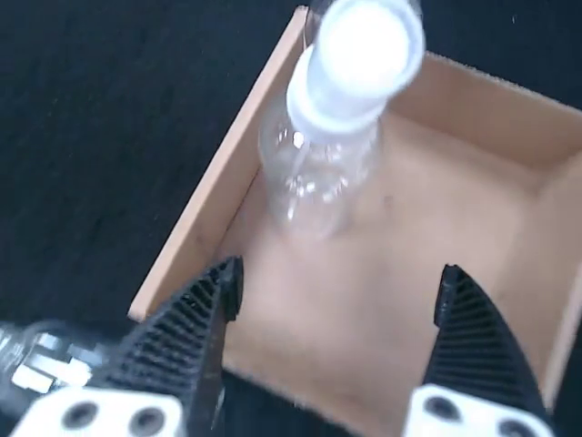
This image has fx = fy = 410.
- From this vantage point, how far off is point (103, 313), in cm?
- 20.9 cm, roughly.
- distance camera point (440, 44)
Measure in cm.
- About 24.6 cm.
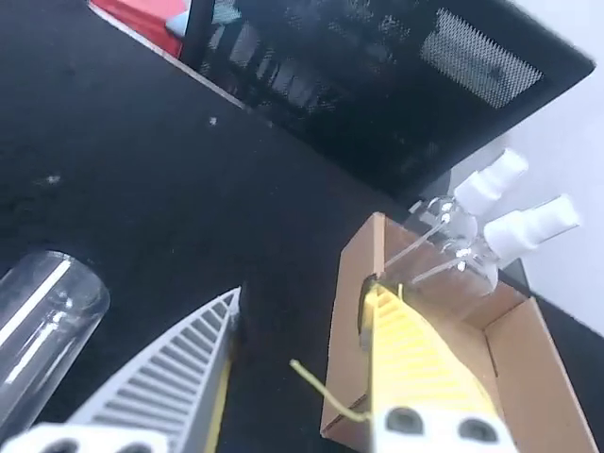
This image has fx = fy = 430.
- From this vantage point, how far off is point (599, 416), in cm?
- 36.8 cm, roughly.
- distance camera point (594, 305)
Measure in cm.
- About 103.4 cm.
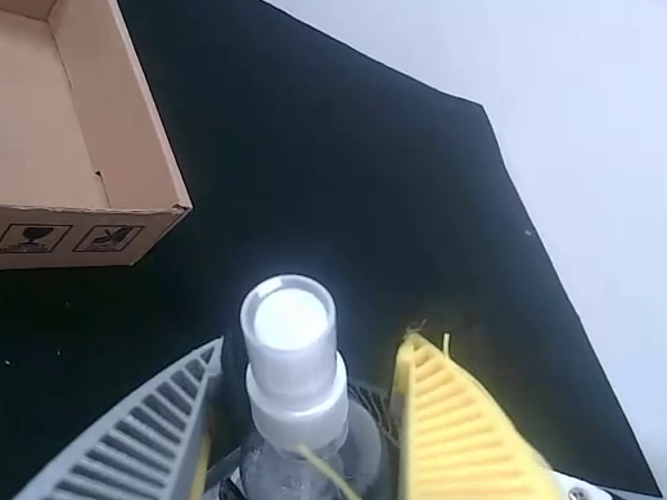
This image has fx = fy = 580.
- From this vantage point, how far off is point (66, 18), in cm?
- 31.7 cm, roughly.
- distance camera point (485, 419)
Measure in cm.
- About 9.9 cm.
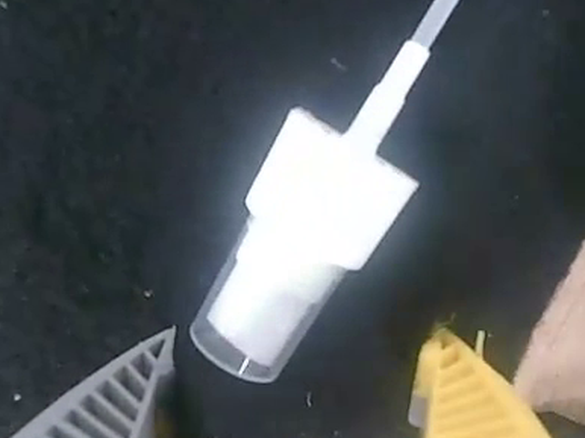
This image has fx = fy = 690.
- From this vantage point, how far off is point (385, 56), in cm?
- 12.4 cm, roughly.
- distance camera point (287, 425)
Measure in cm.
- About 13.5 cm.
